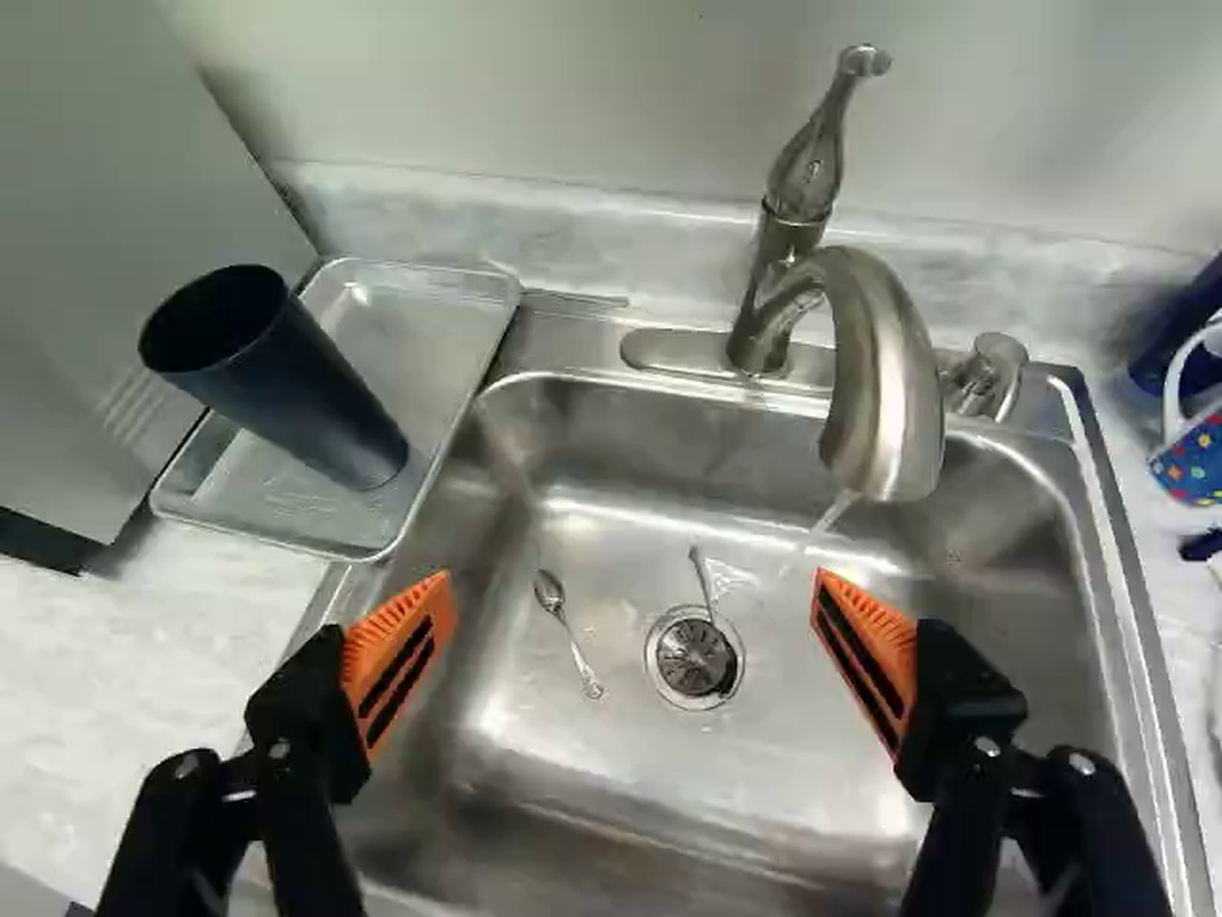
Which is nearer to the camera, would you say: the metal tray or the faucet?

faucet

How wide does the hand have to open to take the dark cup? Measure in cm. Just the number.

8.3

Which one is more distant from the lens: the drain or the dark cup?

drain

